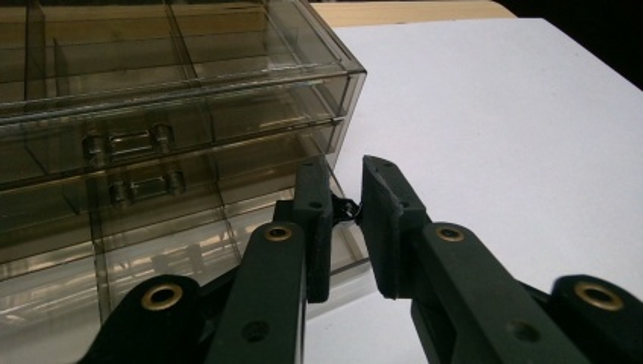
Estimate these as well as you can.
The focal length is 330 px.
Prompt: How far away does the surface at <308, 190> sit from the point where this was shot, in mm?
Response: 93 millimetres

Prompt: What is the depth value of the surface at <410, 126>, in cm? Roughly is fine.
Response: 31 centimetres

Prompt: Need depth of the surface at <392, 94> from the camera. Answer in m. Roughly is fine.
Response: 0.33 metres

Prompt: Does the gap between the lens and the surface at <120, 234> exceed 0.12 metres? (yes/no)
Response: yes

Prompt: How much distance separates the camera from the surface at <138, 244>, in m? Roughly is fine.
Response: 0.20 metres

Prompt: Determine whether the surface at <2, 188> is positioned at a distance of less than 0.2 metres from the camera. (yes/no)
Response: yes

